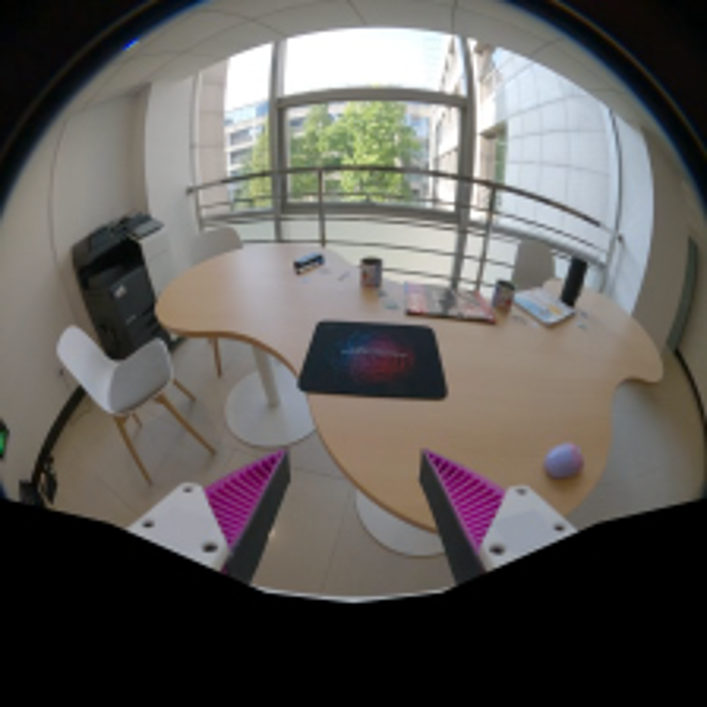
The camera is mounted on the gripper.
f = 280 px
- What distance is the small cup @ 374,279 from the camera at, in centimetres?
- About 86.4cm from the camera.
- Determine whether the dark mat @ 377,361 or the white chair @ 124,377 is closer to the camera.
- The dark mat is nearer the lens.
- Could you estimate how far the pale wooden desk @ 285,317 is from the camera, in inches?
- Somewhere near 29.2in.
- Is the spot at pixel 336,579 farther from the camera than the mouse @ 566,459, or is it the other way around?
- That would be the spot at pixel 336,579.
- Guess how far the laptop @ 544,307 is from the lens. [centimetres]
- 80.5cm.
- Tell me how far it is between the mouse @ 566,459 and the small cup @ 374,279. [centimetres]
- About 73.7cm apart.
